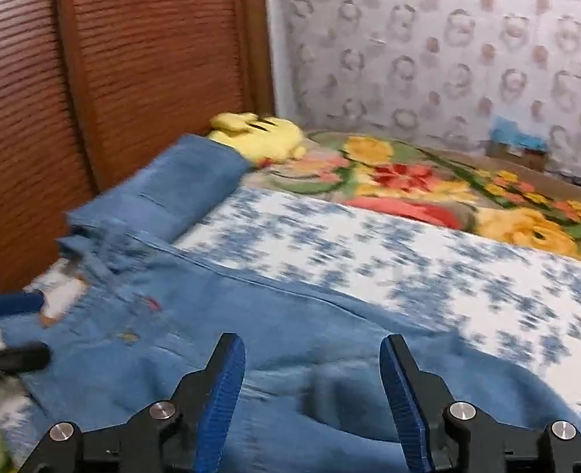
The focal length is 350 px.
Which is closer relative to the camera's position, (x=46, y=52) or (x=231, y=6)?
(x=46, y=52)

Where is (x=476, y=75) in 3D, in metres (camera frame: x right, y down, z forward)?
(0.987, -0.886, 1.596)

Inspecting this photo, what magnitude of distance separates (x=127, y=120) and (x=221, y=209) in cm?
59.5

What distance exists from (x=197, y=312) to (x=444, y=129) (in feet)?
6.37

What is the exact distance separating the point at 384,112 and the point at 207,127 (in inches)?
48.44

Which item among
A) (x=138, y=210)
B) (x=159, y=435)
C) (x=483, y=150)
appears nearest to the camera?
(x=159, y=435)

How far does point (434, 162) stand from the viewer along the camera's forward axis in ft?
4.12

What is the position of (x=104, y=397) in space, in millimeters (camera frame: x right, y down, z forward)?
(-161, 133, 251)

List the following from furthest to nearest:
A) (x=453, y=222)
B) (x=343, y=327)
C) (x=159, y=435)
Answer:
(x=453, y=222)
(x=343, y=327)
(x=159, y=435)

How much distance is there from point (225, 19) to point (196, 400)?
1.32 m

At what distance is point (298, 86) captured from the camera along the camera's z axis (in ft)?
7.16

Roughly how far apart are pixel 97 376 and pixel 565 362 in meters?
0.43

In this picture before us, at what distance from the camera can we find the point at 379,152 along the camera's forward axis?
1.35m

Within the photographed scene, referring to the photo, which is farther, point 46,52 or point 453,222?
point 453,222

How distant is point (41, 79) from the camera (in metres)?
0.66

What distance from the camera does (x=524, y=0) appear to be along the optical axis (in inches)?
48.39

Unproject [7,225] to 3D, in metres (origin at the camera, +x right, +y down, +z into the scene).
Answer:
(-0.702, -0.039, 0.677)

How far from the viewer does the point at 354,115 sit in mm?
2094

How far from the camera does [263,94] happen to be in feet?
4.69

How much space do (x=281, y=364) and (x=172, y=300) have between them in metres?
0.14

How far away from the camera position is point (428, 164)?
1.25 metres

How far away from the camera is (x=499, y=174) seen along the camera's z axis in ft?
3.80

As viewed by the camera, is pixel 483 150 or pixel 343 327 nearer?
pixel 343 327
